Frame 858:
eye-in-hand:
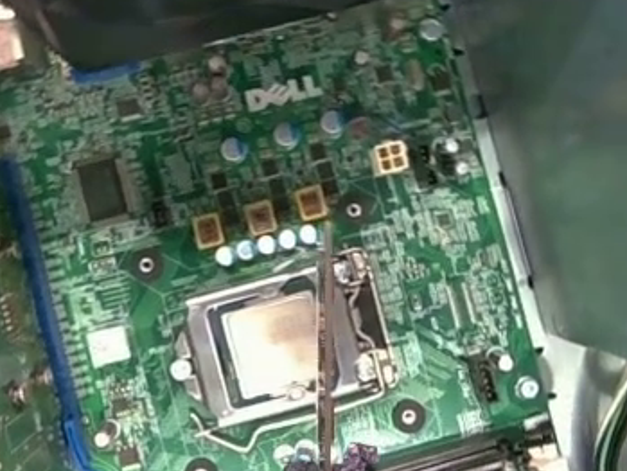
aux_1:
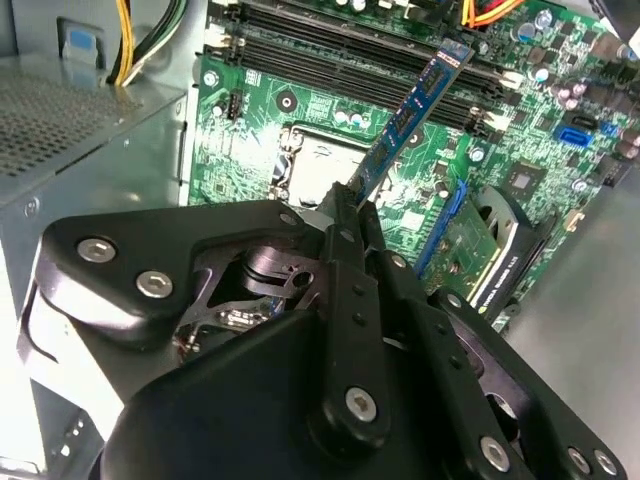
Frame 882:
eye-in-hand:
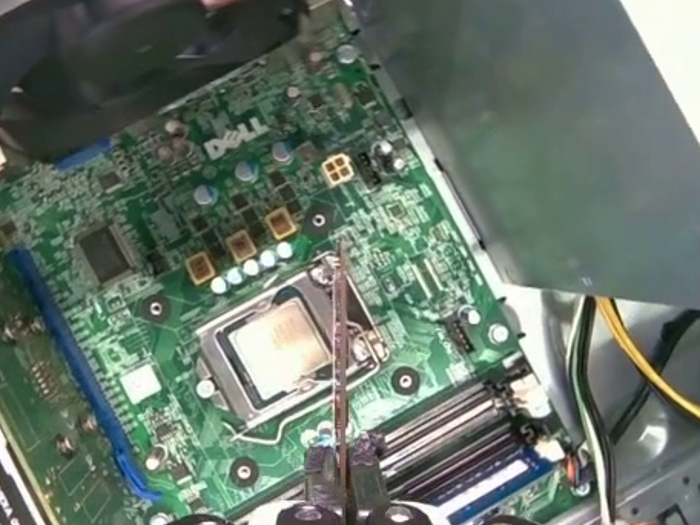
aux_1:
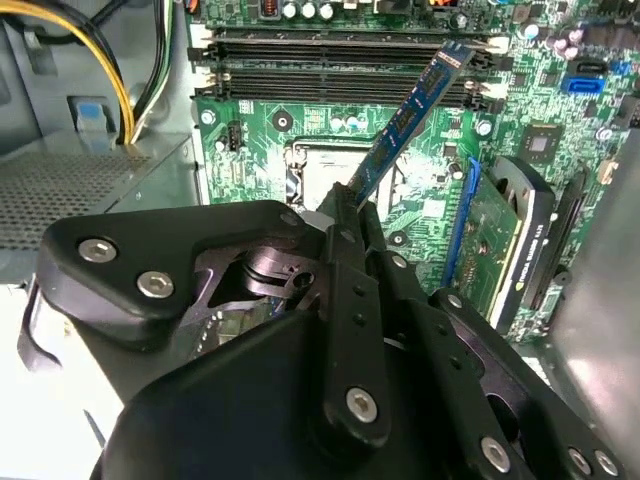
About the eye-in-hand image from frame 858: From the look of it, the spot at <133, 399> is 24.6cm from the camera.
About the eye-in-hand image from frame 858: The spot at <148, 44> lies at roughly 19.2cm from the camera.
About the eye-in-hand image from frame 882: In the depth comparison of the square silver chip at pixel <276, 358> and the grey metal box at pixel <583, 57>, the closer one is the grey metal box.
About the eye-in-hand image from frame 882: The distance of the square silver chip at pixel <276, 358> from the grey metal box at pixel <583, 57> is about 15.8cm.
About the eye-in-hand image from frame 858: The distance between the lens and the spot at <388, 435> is 25.4cm.
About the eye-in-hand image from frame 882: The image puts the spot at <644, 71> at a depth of 12.1cm.
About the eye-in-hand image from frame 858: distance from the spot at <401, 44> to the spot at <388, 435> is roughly 13.9cm
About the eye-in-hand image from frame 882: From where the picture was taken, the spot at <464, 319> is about 25.7cm away.
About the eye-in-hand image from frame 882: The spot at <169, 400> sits 24.4cm from the camera.
